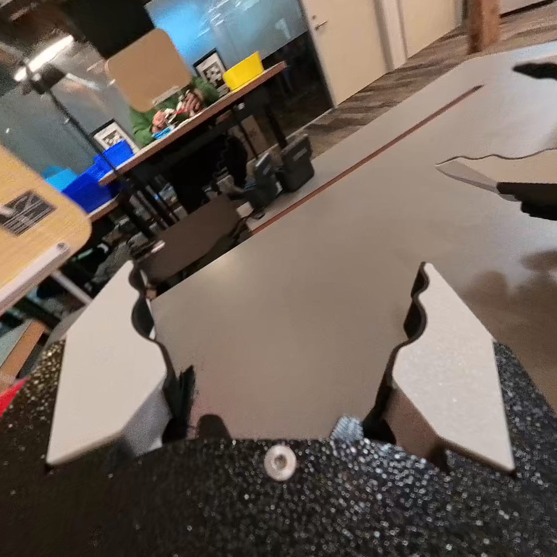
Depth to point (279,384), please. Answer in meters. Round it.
0.26 m
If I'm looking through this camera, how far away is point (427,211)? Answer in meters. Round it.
0.34 m
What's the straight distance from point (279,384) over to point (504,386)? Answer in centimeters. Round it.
22 cm
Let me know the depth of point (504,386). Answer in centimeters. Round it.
7 cm
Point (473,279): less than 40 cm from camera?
Yes
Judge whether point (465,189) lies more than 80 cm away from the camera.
No
